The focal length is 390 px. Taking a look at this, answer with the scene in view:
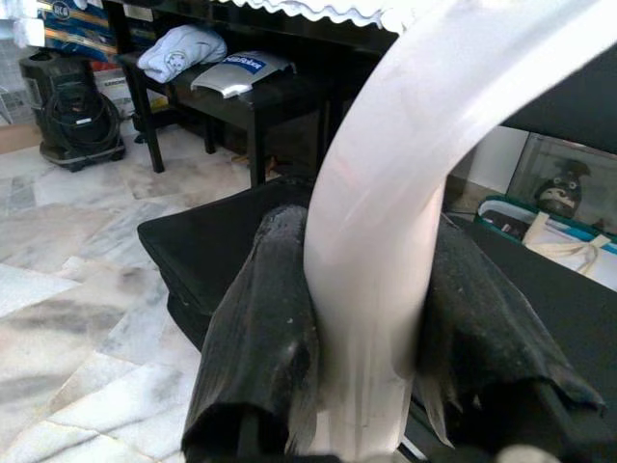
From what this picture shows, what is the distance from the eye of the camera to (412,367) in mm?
73

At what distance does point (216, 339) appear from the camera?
0.060m

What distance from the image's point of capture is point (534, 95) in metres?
0.067

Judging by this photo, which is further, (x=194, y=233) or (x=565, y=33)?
(x=194, y=233)

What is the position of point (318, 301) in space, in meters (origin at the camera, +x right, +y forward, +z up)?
(0.001, 0.063, -0.012)

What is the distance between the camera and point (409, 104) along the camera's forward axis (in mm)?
68

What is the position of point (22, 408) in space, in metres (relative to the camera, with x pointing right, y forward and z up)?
(-0.573, 0.780, -0.368)

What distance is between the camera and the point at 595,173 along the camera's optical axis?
108.4 cm

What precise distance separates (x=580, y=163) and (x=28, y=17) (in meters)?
1.873

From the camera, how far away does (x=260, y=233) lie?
0.256ft

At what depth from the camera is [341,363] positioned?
0.219 ft

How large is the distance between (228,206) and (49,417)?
558mm

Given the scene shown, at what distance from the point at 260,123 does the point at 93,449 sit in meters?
0.772

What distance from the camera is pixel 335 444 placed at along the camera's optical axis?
0.080 meters

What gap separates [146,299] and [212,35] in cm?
78.3

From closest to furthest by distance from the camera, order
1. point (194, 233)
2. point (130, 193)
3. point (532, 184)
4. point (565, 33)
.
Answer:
point (565, 33) → point (194, 233) → point (532, 184) → point (130, 193)

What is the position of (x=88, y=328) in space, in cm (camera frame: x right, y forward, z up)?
(-53.1, 93.4, -25.0)

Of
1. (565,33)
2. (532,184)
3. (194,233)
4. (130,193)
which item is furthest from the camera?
(130,193)

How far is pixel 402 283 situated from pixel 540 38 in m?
0.046

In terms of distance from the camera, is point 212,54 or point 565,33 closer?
point 565,33

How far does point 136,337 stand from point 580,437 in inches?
39.14

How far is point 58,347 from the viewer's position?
88.9 centimetres

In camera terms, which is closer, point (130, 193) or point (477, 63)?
point (477, 63)
